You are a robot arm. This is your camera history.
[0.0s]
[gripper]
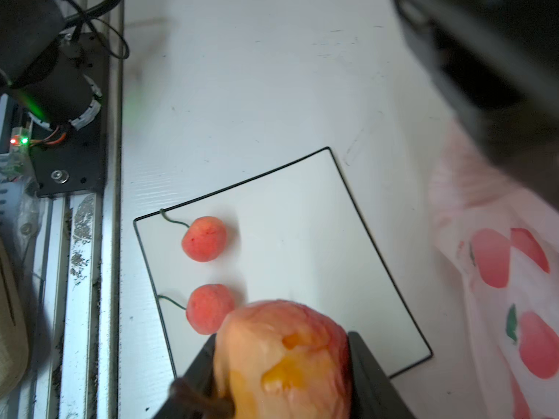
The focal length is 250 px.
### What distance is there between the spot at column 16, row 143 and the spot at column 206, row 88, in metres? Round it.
0.21 m

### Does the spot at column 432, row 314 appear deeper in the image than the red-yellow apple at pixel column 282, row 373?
Yes

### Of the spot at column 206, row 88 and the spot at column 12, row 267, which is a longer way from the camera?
The spot at column 206, row 88

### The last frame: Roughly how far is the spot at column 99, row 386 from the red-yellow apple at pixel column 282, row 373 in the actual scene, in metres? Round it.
0.25 m

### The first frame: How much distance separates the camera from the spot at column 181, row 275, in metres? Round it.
0.24 m

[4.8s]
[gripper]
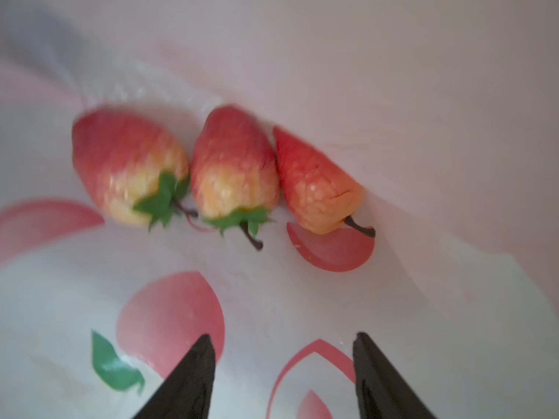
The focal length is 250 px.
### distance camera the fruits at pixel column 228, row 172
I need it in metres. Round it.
0.16 m

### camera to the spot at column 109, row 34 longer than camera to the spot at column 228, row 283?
Yes

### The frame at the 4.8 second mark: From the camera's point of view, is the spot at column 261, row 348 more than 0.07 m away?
Yes

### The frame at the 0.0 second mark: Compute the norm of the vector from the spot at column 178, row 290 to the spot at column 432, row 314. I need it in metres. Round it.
0.26 m

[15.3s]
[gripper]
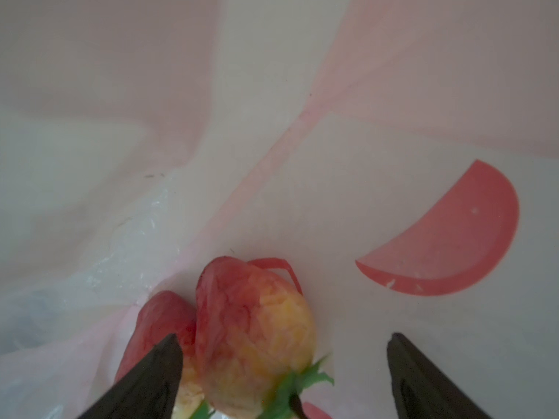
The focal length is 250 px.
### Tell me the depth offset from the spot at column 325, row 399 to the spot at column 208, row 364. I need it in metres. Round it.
-0.03 m

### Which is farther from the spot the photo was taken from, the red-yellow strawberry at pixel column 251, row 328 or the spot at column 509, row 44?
The spot at column 509, row 44

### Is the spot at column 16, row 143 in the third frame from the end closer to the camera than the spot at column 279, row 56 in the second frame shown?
No

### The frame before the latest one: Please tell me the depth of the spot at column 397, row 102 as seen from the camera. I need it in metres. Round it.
0.19 m

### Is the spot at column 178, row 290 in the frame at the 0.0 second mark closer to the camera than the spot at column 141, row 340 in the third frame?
No

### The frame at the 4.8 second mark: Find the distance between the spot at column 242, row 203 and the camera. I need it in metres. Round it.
0.16 m

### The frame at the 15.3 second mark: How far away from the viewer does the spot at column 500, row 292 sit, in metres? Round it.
0.10 m

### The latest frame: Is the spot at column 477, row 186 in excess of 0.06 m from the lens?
Yes

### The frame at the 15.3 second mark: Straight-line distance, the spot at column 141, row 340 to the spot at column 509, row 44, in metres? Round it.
0.22 m

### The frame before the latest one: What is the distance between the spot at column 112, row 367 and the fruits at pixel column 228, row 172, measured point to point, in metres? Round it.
0.14 m

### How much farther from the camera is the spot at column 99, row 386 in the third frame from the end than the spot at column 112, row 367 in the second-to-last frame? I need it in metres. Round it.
0.07 m

